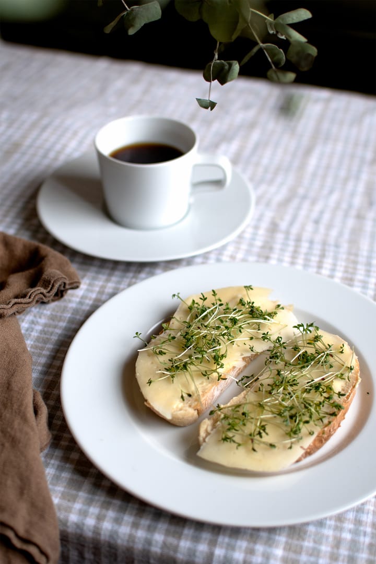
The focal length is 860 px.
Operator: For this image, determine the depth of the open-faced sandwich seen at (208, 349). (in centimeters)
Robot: 49.7 cm, roughly.
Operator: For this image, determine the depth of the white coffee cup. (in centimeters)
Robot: 59.3 cm, roughly.
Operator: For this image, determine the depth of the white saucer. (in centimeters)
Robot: 60.3 cm, roughly.
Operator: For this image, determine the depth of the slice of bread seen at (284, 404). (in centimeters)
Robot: 46.6 cm, roughly.
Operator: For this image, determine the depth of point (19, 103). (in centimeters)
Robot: 79.1 cm, roughly.
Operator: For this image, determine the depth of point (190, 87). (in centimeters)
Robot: 83.4 cm, roughly.
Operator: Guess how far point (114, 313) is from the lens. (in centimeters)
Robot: Depth: 54.2 cm.
